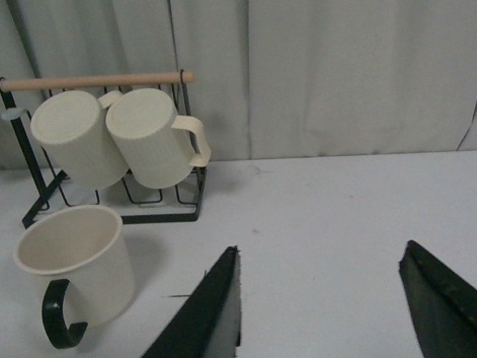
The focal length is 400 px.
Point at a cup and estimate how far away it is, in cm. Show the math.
Location: (72, 252)
Opposite edges: (56, 213), (104, 323)
Span in pixels = sqrt((104 - 56)^2 + (323 - 213)^2) = 120 px
True span ≈ 11.7 cm
Depth = focal length * true span / span in pixels = 400 * 11.7 / 120 = 39.0 cm
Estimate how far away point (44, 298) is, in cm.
32.0
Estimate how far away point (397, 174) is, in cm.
60.5
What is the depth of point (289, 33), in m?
0.514
